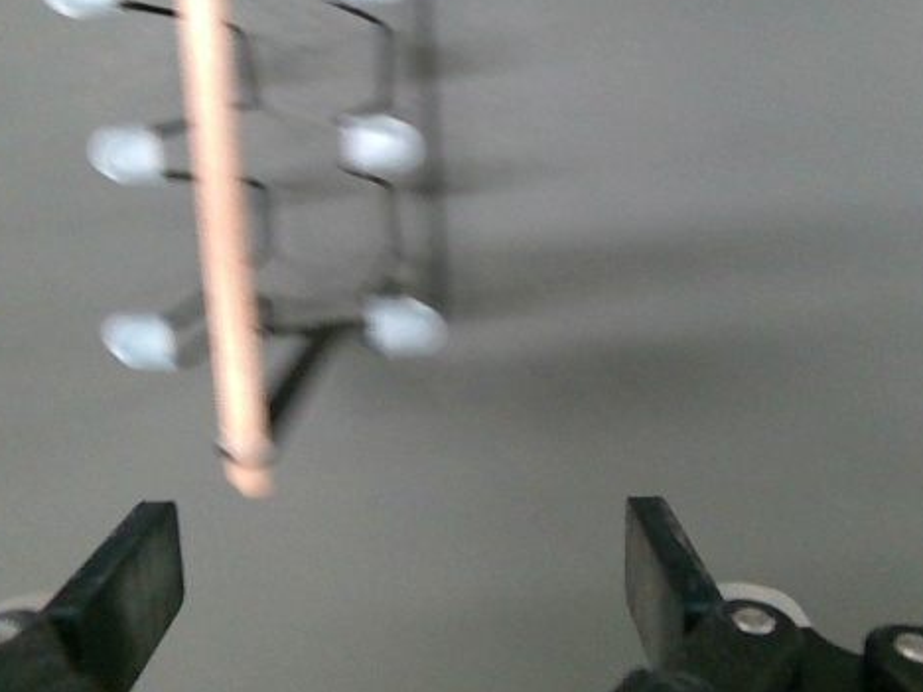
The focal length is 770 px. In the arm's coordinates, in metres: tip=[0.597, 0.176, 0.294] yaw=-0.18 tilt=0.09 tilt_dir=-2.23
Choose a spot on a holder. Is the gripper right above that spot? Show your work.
Holder: at (391, 93)
Where the gripper would land: (456, 284)
Gap right in the picture: about -0.033 m
Gap up in the picture: about 0.111 m
Picture right, in the arm's axes = (cos(yaw), sin(yaw)) = (cos(-0.18), sin(-0.18)) = (0.984, -0.179)
Picture up, in the arm's axes = (-sin(yaw), cos(yaw)) = (0.179, 0.984)
Move = gap right * picture right + gap up * picture up = -0.033 * (0.984, -0.179) + 0.111 * (0.179, 0.984) = (-0.013, 0.115) m
New position = tip + move = (0.597, 0.176) + (-0.013, 0.115) = (0.584, 0.291) m
Length of the move = sqrt((-0.013)^2 + 0.115^2) = 0.116 m
Lined up (within 0.02 m)? 0.116 >= 0.02, so no
